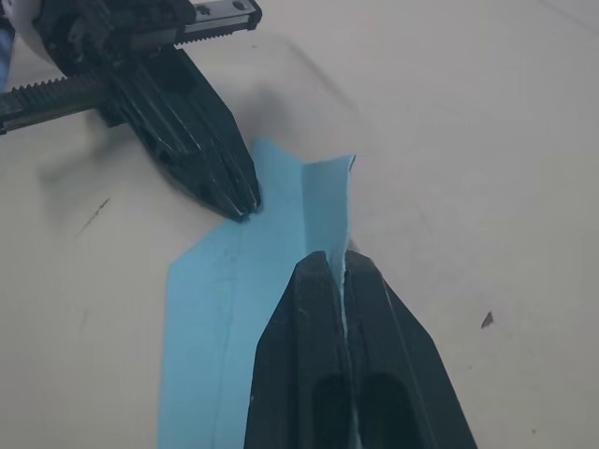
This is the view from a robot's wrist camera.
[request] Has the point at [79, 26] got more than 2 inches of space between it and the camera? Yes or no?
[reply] yes
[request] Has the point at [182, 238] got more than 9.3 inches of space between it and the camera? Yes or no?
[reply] no
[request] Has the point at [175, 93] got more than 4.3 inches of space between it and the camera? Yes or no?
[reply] yes
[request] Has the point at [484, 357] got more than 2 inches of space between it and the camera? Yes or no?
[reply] yes
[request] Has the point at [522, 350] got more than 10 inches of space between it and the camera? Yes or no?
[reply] no
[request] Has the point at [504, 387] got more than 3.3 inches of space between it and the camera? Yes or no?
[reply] yes
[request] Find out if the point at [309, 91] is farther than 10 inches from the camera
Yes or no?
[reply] no
